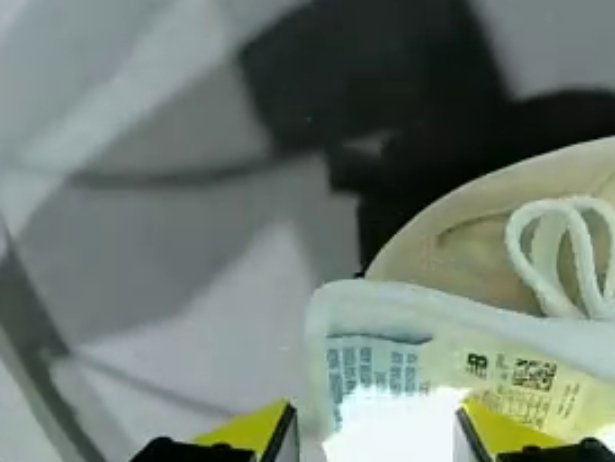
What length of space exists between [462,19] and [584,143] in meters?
0.063

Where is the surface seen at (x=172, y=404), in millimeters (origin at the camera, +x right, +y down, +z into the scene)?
(-87, 105, 275)

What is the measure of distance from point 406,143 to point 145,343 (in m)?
0.197

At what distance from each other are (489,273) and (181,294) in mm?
162

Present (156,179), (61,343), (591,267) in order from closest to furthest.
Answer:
(591,267) < (156,179) < (61,343)

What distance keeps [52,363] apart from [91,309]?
0.103m

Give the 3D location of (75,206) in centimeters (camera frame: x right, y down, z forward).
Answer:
(-15.2, -1.6, 28.5)

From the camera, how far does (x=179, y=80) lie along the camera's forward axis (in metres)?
0.223

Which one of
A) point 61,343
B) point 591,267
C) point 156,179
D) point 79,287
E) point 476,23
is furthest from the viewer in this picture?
point 61,343

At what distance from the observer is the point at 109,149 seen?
0.258 metres

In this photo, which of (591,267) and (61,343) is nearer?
(591,267)

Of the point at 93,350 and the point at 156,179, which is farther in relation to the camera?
the point at 93,350

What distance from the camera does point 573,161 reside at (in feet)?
0.451

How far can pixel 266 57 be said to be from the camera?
0.197m

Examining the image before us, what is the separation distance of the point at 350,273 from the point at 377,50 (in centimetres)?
9.1

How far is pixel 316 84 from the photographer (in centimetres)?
18.8

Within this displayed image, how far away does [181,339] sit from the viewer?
10.10 inches

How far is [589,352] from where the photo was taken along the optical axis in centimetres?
10.1

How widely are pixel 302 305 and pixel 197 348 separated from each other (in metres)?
0.078

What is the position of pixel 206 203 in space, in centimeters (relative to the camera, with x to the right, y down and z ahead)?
(-4.9, -1.3, 22.8)

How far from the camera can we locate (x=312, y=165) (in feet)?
0.642

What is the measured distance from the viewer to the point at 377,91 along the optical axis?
176 mm
